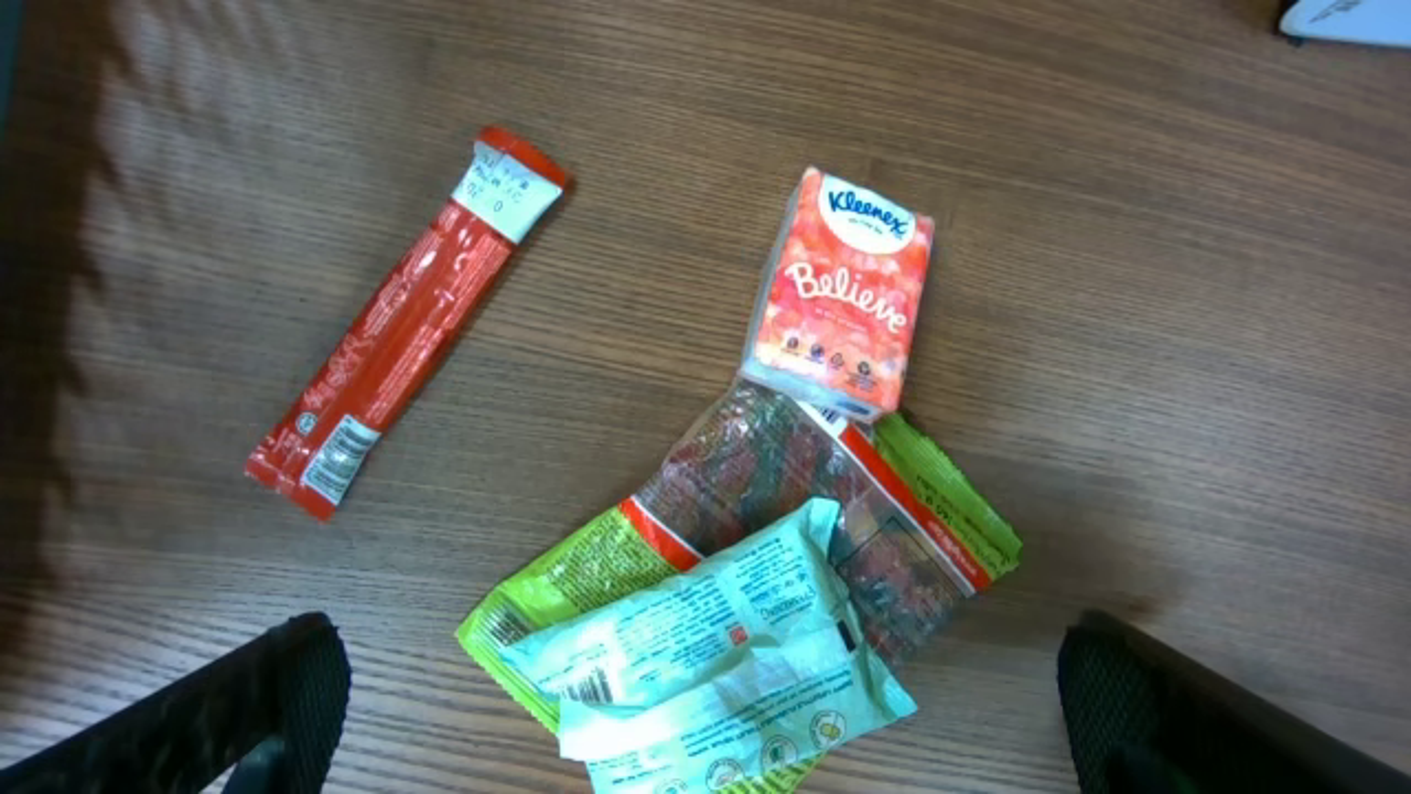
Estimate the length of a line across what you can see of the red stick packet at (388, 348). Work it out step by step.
Physical size ≈ 15.2 cm
Endpoints: (284, 494), (533, 146)
Apparent size = sqrt((533 - 284)^2 + (494 - 146)^2) = 428 px
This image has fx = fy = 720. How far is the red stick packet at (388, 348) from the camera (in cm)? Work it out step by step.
Distance = focal length * physical size / apparent size = 720 * 15.2 / 428 = 25.6 cm
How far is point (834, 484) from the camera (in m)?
0.257
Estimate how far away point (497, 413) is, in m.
0.265
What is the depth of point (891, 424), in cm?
27.5
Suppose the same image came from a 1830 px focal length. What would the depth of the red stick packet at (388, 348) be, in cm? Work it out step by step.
Distance = focal length * physical size / apparent size = 1830 * 15.2 / 428 = 65.0 cm
